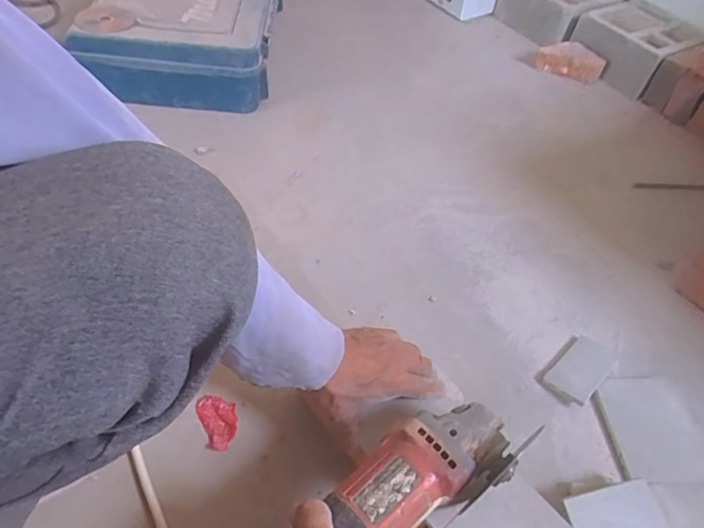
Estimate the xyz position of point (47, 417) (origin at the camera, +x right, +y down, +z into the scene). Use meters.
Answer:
(-0.130, 0.065, 0.217)

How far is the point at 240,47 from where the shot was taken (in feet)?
2.59

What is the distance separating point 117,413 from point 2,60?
0.538ft

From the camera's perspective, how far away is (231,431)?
519mm

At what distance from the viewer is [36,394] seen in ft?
0.69

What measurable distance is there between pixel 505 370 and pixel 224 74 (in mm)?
604

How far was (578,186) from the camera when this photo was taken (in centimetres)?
87.5

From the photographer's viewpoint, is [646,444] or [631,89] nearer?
[646,444]

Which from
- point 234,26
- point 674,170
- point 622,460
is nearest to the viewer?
point 622,460

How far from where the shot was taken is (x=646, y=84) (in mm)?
1060

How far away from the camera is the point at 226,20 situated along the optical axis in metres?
0.83

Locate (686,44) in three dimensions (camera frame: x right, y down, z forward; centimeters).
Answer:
(71.3, -46.8, 108.6)

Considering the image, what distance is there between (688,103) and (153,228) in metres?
1.14

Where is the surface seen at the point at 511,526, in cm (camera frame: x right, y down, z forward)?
(13.8, 22.8, 44.1)

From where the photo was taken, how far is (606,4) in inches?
48.84

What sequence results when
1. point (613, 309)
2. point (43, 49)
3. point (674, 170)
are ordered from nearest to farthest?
point (43, 49) < point (613, 309) < point (674, 170)

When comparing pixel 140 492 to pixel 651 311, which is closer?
pixel 140 492

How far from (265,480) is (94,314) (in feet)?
1.16

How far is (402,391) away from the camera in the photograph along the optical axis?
469 millimetres

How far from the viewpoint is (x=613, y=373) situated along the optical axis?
0.61 metres

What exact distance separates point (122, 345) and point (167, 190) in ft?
0.22

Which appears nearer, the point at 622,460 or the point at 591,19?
the point at 622,460

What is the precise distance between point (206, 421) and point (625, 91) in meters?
1.06
